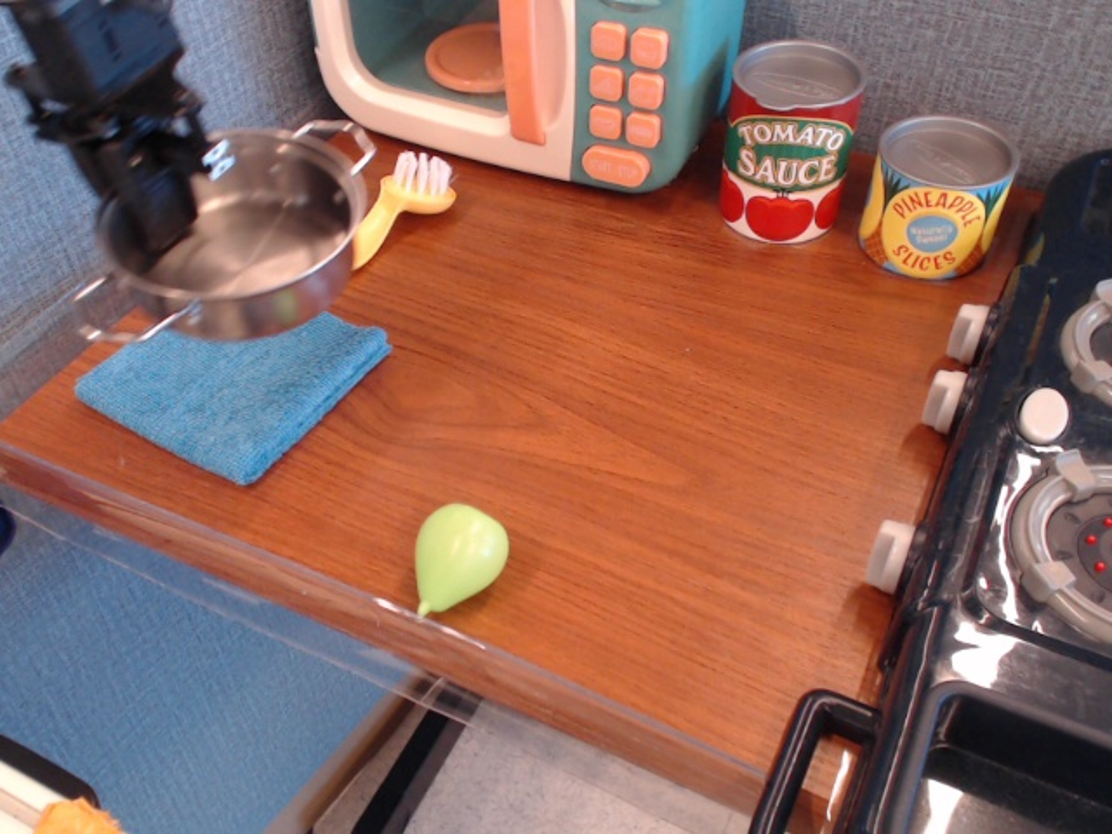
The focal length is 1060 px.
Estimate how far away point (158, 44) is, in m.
0.40
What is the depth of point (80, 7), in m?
0.37
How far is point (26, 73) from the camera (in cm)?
41.5
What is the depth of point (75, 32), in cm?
36.7
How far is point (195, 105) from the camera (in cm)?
37.2
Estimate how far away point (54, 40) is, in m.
0.37
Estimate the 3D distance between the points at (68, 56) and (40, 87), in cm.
4.1
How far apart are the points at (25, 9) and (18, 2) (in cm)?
1.3
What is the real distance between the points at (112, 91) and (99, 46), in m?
0.02
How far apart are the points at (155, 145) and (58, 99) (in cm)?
4.0
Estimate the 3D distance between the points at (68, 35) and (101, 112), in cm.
2.9
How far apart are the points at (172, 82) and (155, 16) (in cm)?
2.8
